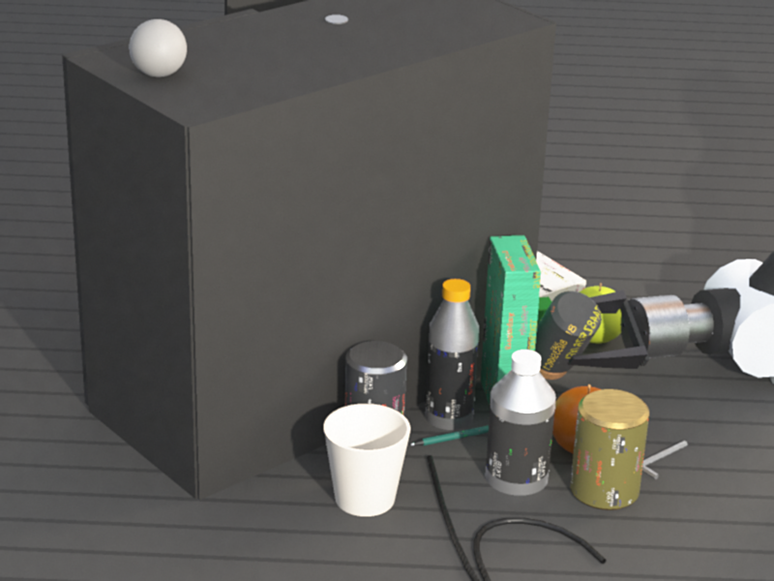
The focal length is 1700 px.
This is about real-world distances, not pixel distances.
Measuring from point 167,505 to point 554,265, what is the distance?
686mm

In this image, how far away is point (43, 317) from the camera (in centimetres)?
212.8

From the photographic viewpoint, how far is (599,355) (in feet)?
6.343

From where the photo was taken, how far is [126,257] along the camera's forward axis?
1.762 m

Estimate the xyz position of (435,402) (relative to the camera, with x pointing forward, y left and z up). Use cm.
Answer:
(192.2, -5.5, -12.6)

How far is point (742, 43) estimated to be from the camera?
3.063 m

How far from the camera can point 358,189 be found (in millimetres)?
1774

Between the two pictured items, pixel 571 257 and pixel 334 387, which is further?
pixel 571 257

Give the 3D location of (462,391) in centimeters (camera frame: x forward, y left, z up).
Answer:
(191.1, -8.5, -11.4)

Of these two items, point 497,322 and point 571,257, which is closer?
point 497,322

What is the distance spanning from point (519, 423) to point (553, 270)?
479mm

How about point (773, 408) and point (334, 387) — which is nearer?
point (334, 387)

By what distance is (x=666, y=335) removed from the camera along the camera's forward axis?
1.956m

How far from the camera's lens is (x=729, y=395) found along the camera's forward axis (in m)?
2.016

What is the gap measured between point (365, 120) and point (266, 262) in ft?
0.582

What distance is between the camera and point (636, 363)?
195.9 centimetres

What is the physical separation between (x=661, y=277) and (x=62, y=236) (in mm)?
813
